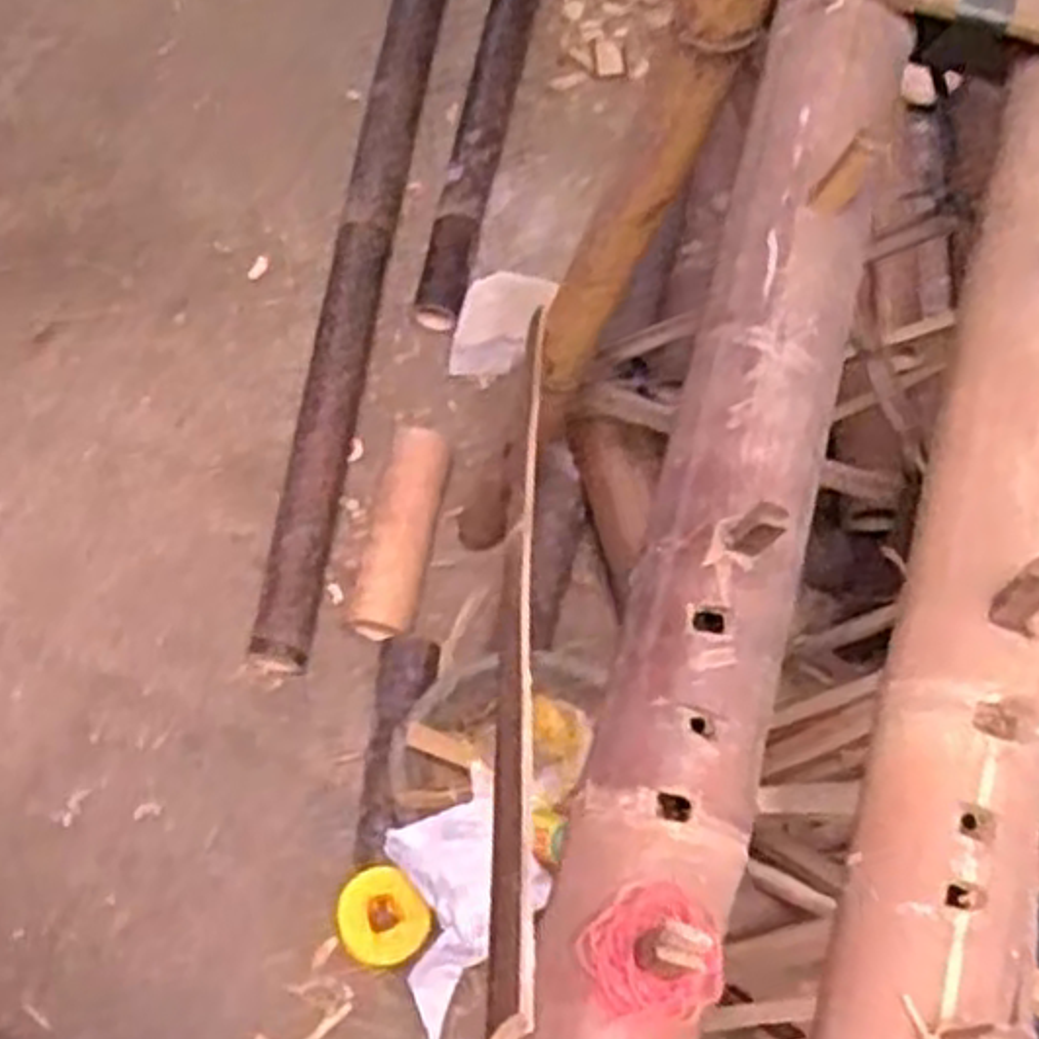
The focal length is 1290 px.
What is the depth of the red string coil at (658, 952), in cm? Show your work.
Endpoints: (576, 952), (723, 952)
Real span ≈ 5.2 cm
Apparent span = 723 − 576 = 147 px
Distance from the camera = focal length × real span ÷ apparent span = 1290 × 5.2 ÷ 147 = 45.6 cm
